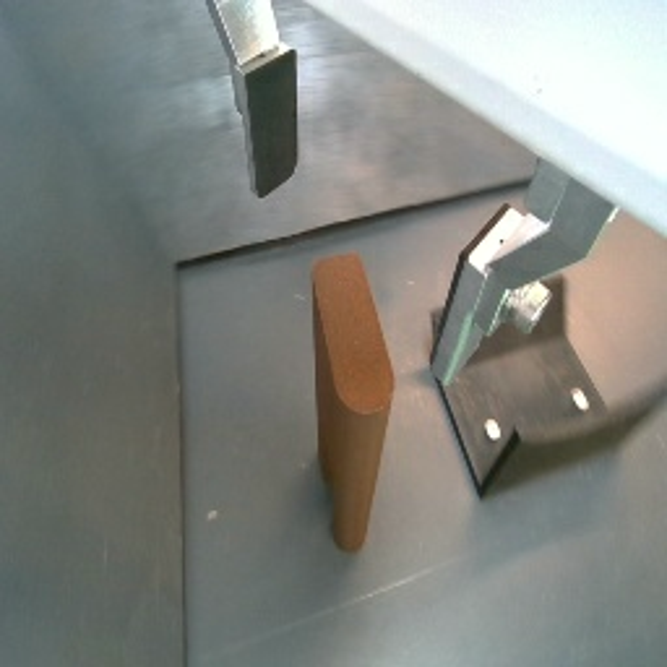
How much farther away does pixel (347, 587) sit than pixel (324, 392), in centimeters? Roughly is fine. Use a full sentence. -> Compared with pixel (324, 392), pixel (347, 587) is farther from the lens by 6 centimeters.
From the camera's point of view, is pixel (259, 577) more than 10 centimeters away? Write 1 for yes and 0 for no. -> 1
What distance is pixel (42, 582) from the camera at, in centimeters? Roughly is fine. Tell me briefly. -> The depth of pixel (42, 582) is 20 centimeters.
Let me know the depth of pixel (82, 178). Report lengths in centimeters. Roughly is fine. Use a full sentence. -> The distance between the camera and pixel (82, 178) comes out to 33 centimeters.
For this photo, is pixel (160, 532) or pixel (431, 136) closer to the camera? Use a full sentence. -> Weighing pixel (160, 532) against pixel (431, 136) for camera distance, the nearer is pixel (160, 532).
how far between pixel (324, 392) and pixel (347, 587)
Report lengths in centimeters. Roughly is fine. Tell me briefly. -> Between pixel (324, 392) and pixel (347, 587), the distance is 12 centimeters.
